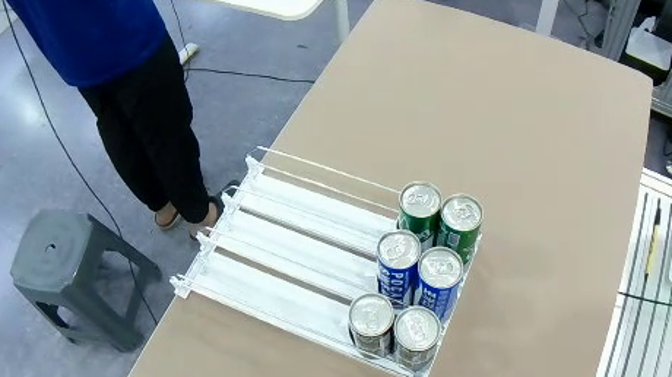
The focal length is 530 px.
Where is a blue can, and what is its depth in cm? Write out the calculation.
Location: (398, 249)
Edge pixels: (379, 269), (417, 269)
Apparent size = 417 − 379 = 38 px
Real size ≈ 4.3 cm
Distance = focal length × real size ÷ apparent size = 530 × 4.3 ÷ 38 = 60.0 cm
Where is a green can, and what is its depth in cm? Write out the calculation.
Location: (462, 215)
Edge pixels: (440, 224), (479, 230)
Apparent size = √((479 − 440)² + (230 − 224)²) = 39 px
Real size ≈ 4.7 cm
Distance = focal length × real size ÷ apparent size = 530 × 4.7 ÷ 39 = 63.9 cm
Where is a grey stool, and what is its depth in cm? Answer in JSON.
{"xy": [63, 244], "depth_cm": 135.3}
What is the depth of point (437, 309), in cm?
63.1
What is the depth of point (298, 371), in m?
0.689
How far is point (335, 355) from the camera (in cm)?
69.5
